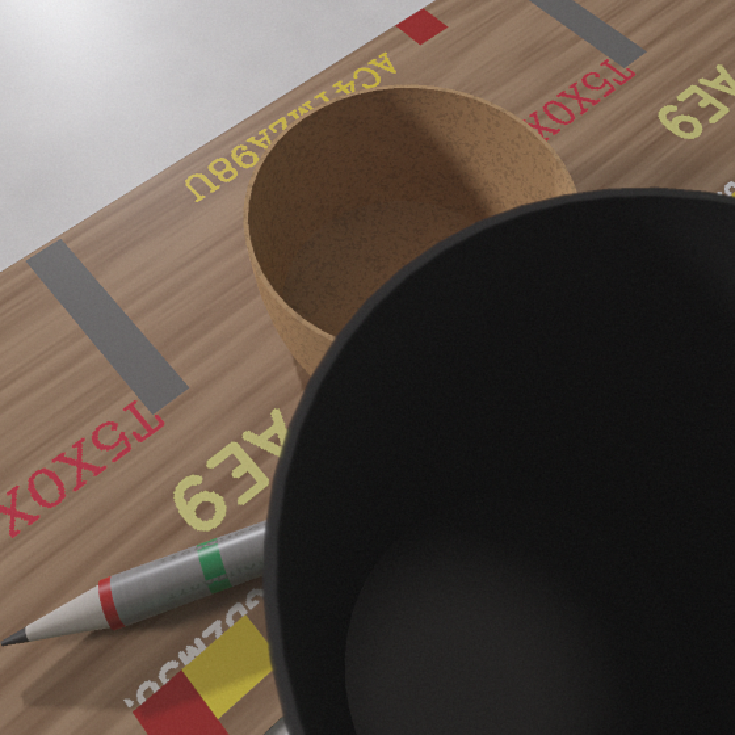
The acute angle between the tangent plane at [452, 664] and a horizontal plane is 0°.
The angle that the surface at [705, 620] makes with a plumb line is 4°.
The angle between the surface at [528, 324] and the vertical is 1°.
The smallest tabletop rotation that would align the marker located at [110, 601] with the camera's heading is 68°.
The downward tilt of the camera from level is 64°.
